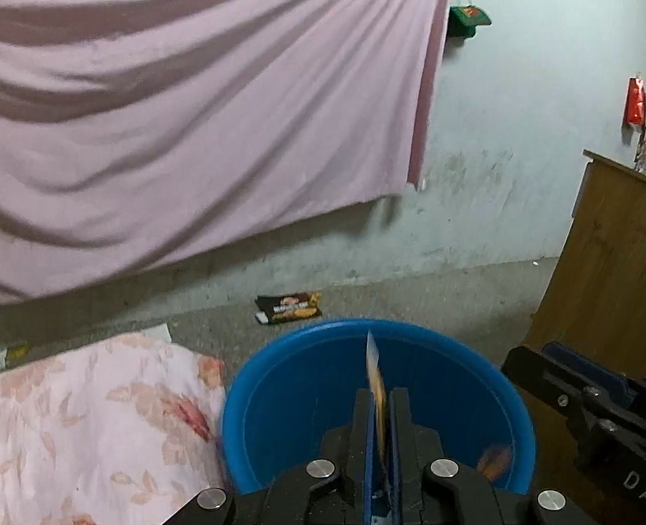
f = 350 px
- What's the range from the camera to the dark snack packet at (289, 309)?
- 116.8 cm
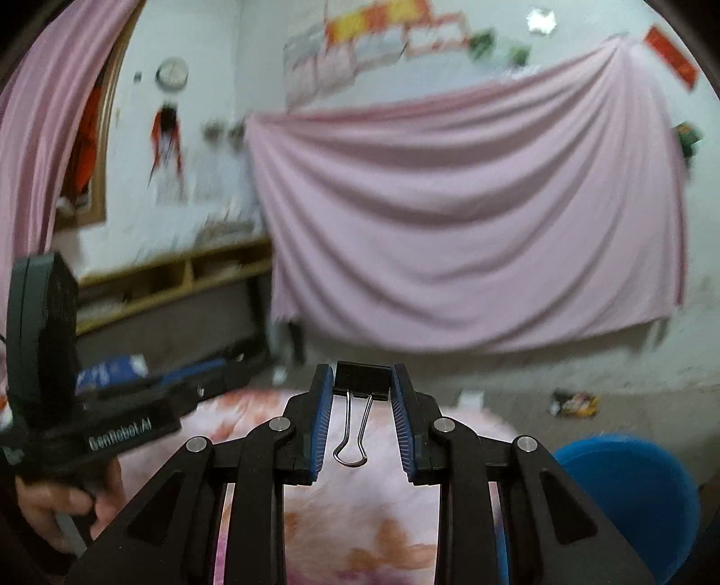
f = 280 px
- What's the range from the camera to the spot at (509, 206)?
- 78.4 cm
